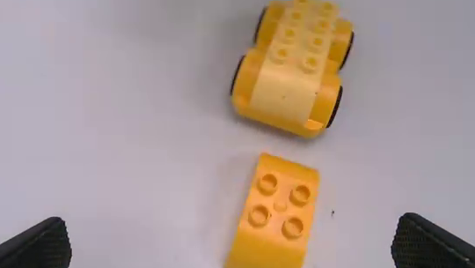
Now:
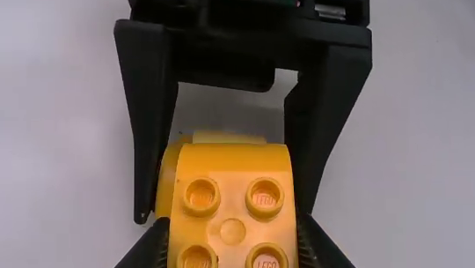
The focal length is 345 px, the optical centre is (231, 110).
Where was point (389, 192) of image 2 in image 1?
[436, 55]
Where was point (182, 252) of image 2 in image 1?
moved
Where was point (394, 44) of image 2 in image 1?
out of view
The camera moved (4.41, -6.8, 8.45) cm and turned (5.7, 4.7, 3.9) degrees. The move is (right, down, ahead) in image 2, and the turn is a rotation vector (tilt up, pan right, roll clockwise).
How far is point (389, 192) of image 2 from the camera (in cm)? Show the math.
Match in image 1: (436, 55)
Lens distortion: small
Without the rotation = (436, 55) rotated by (-5.7, -4.7, -3.9) degrees = (394, 79)
Disparity in y = 79 − 192 = -113 px
Pixels from centre = 79 − 110 = -31 px
Depth = (focal length × move down − pixels from centre × move ahead) / disparity = (345 × (-6.8) − (-31) × 8.45) / (-113) = (-2346 − (-261.95)) / (-113) = -2084.05 / (-113) = 18.4 cm
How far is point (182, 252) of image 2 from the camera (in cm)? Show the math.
Match in image 1: it moved, so can't triangulate
Depth by eye ≈ 8.0 cm
